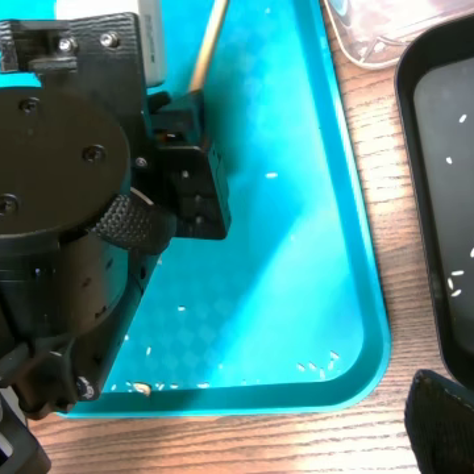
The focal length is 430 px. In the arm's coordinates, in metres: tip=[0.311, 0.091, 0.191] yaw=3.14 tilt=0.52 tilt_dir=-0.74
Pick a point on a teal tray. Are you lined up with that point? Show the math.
Teal tray: at (261, 304)
Spot straight below the gripper: (321, 266)
Offset right in the picture ≈ -0.040 m
Offset up in the picture ≈ -0.029 m
Picture right, in the arm's axes = (cos(yaw), sin(yaw)) = (cos(3.14), sin(3.14)) = (-1.000, 0.002)
Picture up, in the arm's axes = (-sin(yaw), cos(yaw)) = (-0.002, -1.000)
Move = offset right * picture right + offset up * picture up = -0.040 * (-1.000, 0.002) + (-0.029) * (-0.002, -1.000) = (0.040, 0.029) m
Goal = tip + move = (0.311, 0.091) + (0.040, 0.029) = (0.351, 0.120) m
Distance to move = sqrt(0.040^2 + 0.029^2) = 0.049 m
Lined up (within 0.02 m)? 0.049 >= 0.02, so no
